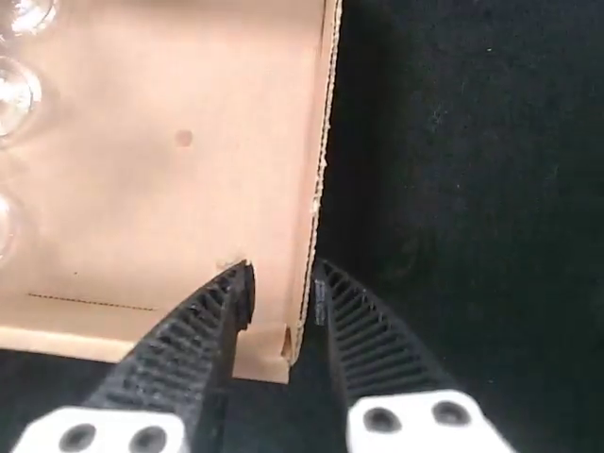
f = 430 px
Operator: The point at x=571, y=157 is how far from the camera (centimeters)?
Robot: 16.5 cm
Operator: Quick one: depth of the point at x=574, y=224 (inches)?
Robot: 6.4 in
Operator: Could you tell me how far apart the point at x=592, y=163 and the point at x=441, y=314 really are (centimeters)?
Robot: 8.2 cm
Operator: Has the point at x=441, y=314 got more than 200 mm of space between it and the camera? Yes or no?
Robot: no
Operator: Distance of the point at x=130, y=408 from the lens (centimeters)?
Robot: 8.2 cm
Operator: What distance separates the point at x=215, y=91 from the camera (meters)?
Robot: 0.176 m
